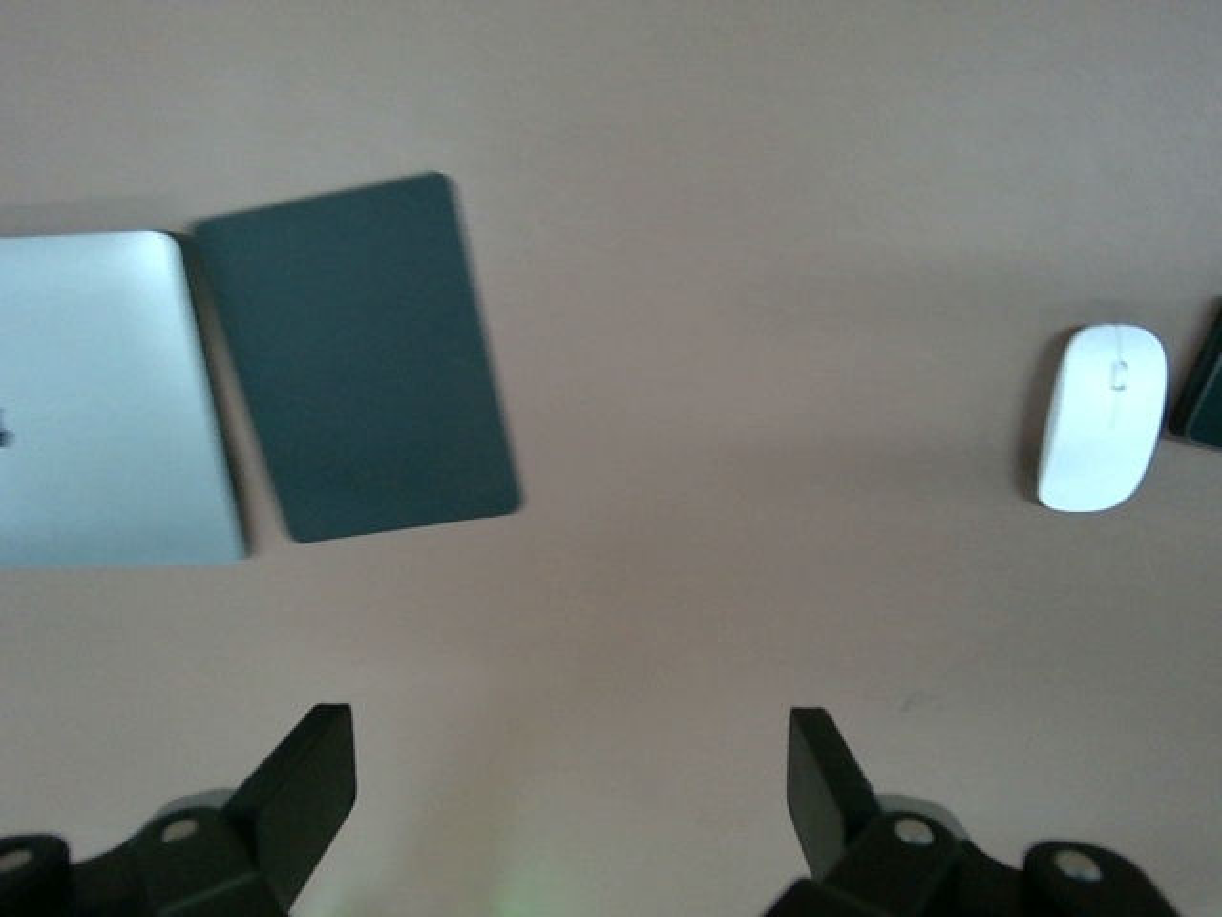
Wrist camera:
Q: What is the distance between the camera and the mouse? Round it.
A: about 16in
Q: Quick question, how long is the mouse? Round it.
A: about 4in
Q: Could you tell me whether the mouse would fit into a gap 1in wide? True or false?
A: false
